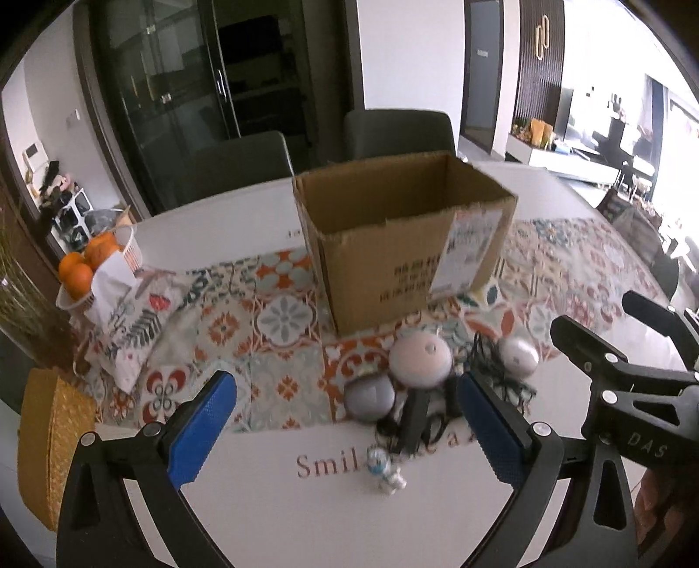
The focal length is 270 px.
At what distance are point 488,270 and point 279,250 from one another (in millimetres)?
340

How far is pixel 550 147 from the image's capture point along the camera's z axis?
1793 mm

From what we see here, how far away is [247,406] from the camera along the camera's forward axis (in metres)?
0.29

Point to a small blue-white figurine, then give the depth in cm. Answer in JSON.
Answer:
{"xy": [385, 472], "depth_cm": 21.4}

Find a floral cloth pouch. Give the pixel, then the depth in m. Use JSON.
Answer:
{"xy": [127, 323], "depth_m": 0.299}

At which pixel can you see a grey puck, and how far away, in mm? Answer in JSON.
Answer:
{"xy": [369, 396], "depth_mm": 260}

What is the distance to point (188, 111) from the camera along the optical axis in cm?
107.0

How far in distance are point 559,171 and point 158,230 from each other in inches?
129.45

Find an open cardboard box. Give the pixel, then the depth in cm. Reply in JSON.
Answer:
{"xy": [393, 245], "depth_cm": 24.2}

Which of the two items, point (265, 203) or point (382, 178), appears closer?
point (382, 178)

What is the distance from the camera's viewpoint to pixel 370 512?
20.5 centimetres

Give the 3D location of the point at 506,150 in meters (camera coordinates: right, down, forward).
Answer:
(1.683, -1.546, 2.147)

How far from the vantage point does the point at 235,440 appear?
25.9cm

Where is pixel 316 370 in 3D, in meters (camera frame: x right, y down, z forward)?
(-0.035, 0.088, 0.313)

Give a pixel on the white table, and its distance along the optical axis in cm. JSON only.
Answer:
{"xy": [284, 503], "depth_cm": 21.4}

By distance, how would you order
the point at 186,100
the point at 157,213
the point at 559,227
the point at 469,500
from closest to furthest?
the point at 469,500
the point at 559,227
the point at 186,100
the point at 157,213

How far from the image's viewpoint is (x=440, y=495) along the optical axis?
20.8 centimetres

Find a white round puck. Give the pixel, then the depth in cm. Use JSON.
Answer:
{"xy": [420, 361], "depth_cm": 27.5}

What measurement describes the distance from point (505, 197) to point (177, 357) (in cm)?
49.3

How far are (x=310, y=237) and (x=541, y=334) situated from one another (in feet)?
1.11

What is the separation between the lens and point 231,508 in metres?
0.21

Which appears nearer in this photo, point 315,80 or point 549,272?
point 549,272

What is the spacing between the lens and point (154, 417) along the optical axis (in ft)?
0.89
